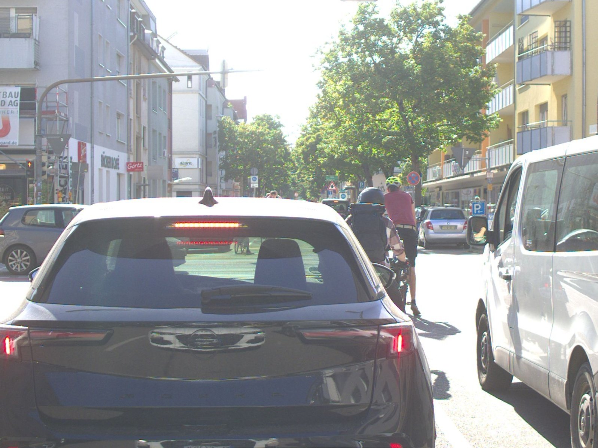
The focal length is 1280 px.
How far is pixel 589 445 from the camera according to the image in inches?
285

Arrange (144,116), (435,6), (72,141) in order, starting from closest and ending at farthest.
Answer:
(72,141) → (435,6) → (144,116)

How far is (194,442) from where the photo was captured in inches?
179

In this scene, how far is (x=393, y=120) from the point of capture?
60251 millimetres

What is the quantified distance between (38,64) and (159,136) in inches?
1092

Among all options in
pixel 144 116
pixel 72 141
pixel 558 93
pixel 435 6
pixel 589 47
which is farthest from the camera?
pixel 144 116

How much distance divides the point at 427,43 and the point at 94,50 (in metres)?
15.7

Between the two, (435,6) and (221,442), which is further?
(435,6)

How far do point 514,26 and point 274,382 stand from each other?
65.5 metres

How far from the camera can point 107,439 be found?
14.8 feet

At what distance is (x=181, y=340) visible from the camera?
4.47 metres

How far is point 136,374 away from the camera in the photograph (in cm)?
456

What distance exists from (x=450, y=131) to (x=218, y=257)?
52.9 m

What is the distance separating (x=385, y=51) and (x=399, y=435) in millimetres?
51148

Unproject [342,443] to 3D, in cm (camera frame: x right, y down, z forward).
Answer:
(15, 76, 447)

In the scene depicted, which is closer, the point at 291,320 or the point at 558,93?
the point at 291,320

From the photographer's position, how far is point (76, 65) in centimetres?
4687

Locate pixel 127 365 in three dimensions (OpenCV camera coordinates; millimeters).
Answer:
(-603, 494, 4505)

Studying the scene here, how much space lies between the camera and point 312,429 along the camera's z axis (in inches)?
177

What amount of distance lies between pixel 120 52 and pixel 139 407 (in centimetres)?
5383

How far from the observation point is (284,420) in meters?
4.55

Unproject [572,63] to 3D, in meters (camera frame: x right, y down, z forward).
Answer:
(10.09, -5.87, 47.22)

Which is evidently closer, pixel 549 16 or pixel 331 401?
pixel 331 401
